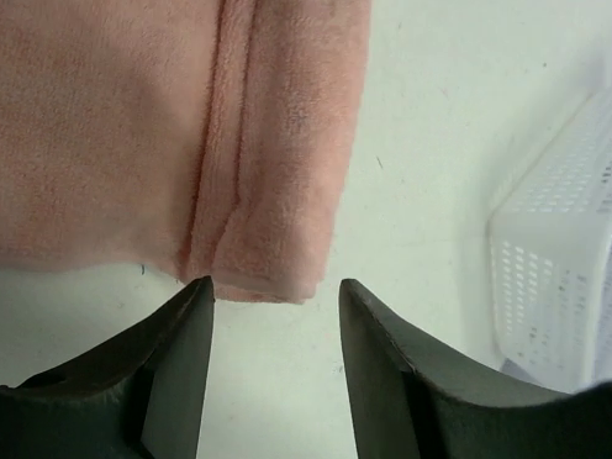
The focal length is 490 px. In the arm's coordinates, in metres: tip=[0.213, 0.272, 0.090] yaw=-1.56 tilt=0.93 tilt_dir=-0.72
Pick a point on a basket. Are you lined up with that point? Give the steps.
Basket: pixel (579, 231)
Spot straight below the gripper: (171, 249)
Offset right in the picture ≈ 0.319 m
Offset up in the picture ≈ -0.034 m, after correcting for the viewing angle (in raw pixels, the point is above the landing spot)
Picture right, in the arm's axes = (cos(yaw), sin(yaw)) = (cos(-1.56), sin(-1.56)) = (0.011, -1.000)
Picture up, in the arm's axes = (-sin(yaw), cos(yaw)) = (1.000, 0.011)
Move = offset right * picture right + offset up * picture up = 0.319 * (0.011, -1.000) + (-0.034) * (1.000, 0.011) = (-0.030, -0.319) m
Goal = tip + move = (0.213, 0.272) + (-0.030, -0.319) = (0.183, -0.047) m
Length of the move = sqrt((-0.030)^2 + (-0.319)^2) = 0.320 m
Lined up (within 0.02 m)? 0.320 >= 0.02, so no
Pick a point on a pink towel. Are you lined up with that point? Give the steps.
Pink towel: pixel (99, 95)
Spot straight below the gripper: (171, 249)
Offset right in the picture ≈ -0.025 m
Offset up in the picture ≈ 0.059 m
Picture right, in the arm's axes = (cos(yaw), sin(yaw)) = (cos(-1.56), sin(-1.56)) = (0.011, -1.000)
Picture up, in the arm's axes = (-sin(yaw), cos(yaw)) = (1.000, 0.011)
Move = offset right * picture right + offset up * picture up = -0.025 * (0.011, -1.000) + 0.059 * (1.000, 0.011) = (0.059, 0.026) m
Goal = tip + move = (0.213, 0.272) + (0.059, 0.026) = (0.272, 0.298) m
Length of the move = sqrt(0.059^2 + 0.026^2) = 0.064 m
Lined up (within 0.02 m)? 0.064 >= 0.02, so no
